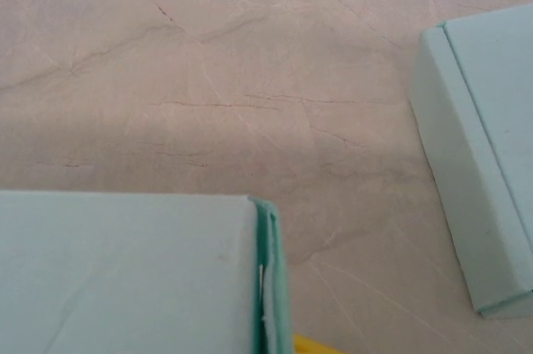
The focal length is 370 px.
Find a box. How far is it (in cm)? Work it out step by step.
Pixel: (482, 95)
Endpoints: (482, 14), (482, 313)
Apparent size = 313 − 14 = 299 px
Real size ≈ 10.8 cm
Depth = focal length × real size ÷ apparent size = 370 × 10.8 ÷ 299 = 13.4 cm
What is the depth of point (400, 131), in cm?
17.0
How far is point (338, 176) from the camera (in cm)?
16.8
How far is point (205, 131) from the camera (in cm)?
19.2
